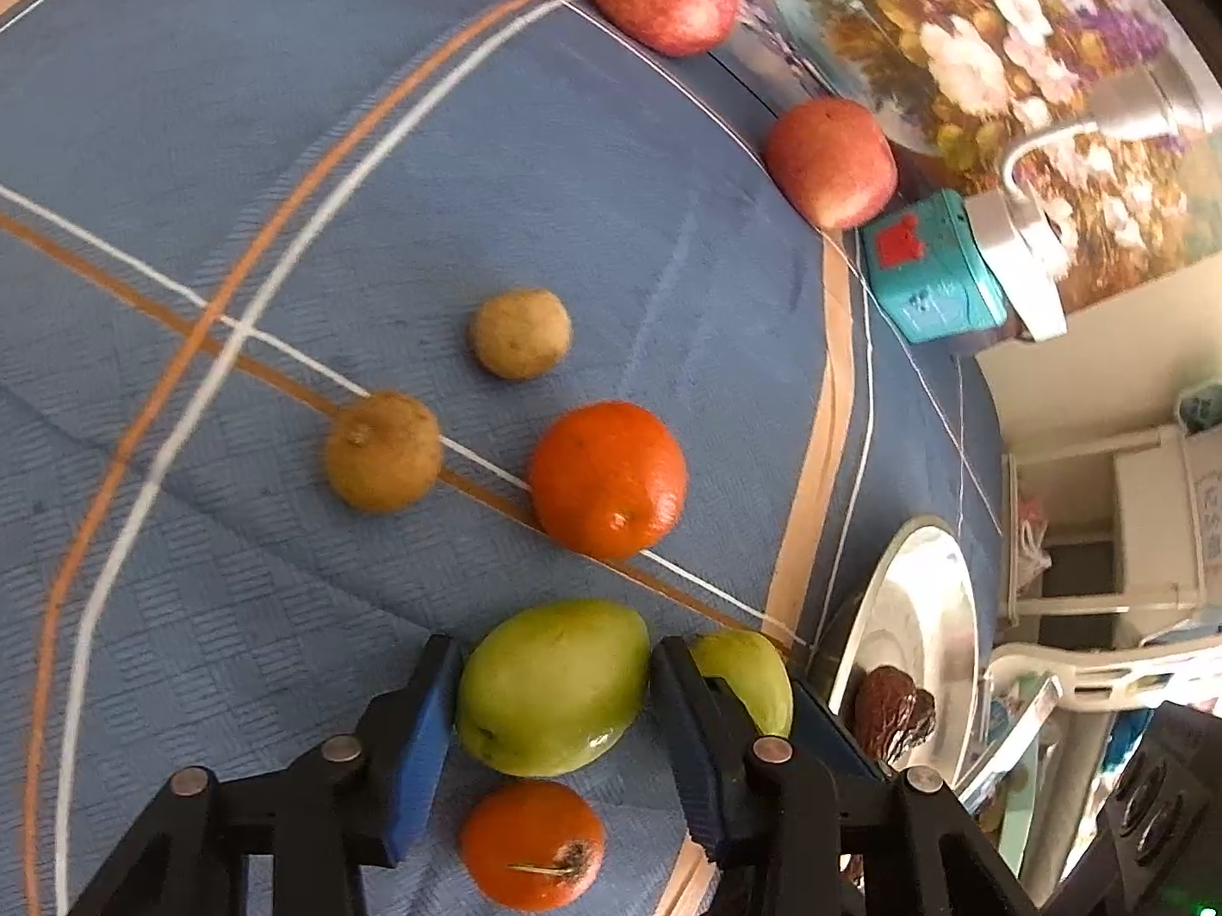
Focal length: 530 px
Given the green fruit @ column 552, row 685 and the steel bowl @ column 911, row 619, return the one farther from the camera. the steel bowl
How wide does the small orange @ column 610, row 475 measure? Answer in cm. 3.7 cm
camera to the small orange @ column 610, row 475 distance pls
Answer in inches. 4.6 in
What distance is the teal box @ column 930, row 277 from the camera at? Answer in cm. 23.6 cm
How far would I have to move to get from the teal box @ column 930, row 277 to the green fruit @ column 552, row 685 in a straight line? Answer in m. 0.320 m
